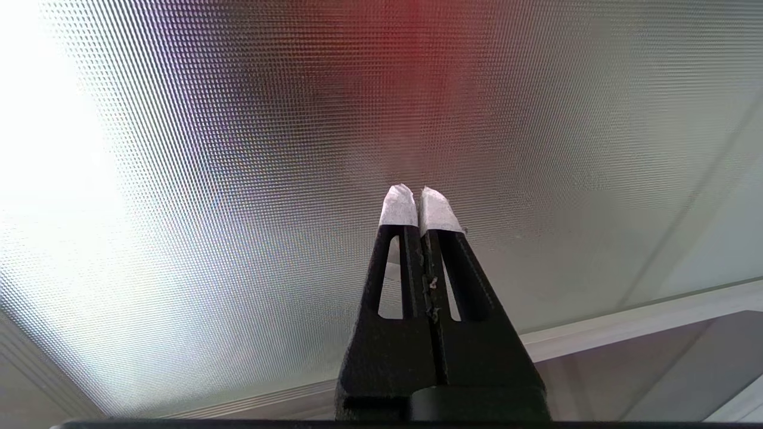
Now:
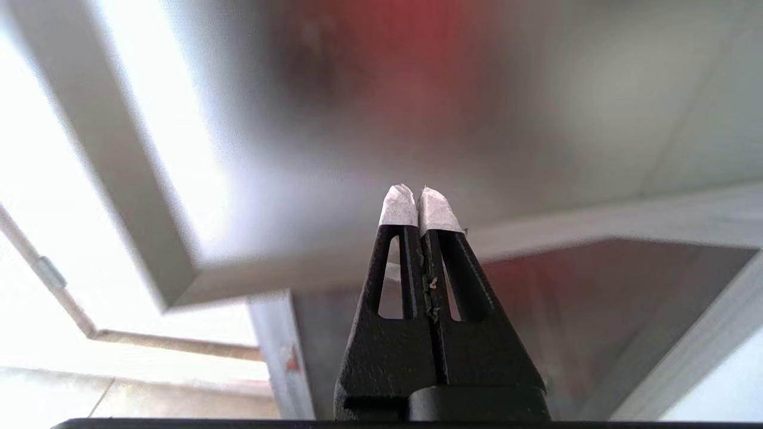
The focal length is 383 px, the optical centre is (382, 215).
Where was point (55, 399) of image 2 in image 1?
out of view
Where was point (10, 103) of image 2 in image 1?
out of view
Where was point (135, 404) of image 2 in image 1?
out of view
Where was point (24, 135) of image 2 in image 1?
out of view
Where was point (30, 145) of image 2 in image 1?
out of view
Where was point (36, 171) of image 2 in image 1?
out of view
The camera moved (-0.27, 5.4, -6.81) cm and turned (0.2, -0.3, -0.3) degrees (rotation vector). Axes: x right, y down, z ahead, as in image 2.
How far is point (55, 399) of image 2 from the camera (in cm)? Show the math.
Same point in image 1: out of view, so can't triangulate
Depth ≈ 112.6 cm
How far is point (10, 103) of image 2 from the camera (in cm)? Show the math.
Same point in image 1: out of view, so can't triangulate
Depth ≈ 64.7 cm
